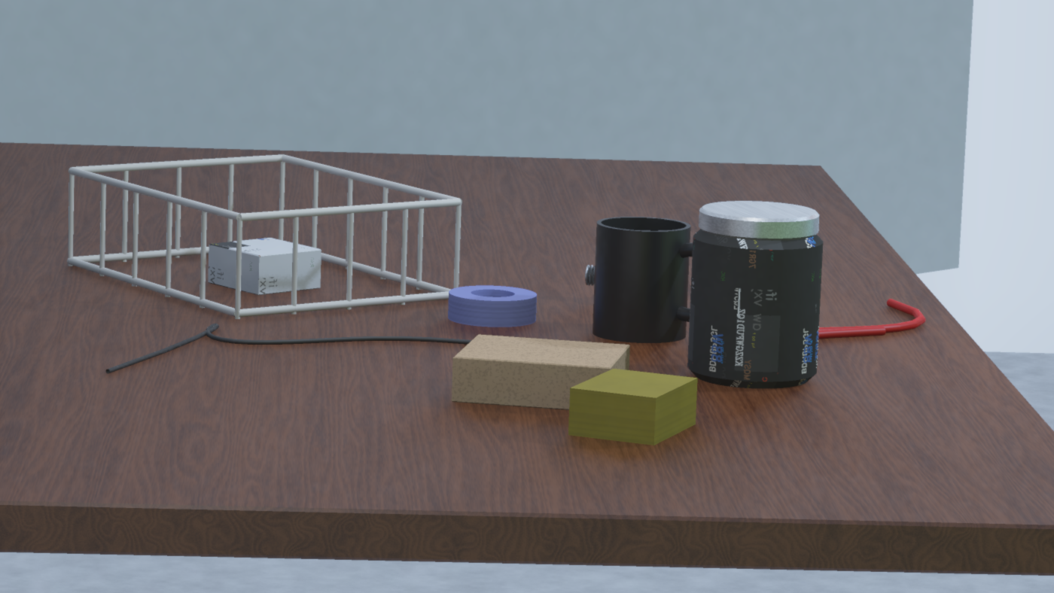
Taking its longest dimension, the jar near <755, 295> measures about 13 cm.
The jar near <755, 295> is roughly 9 cm across.
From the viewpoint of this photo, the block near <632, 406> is 245 cm away.
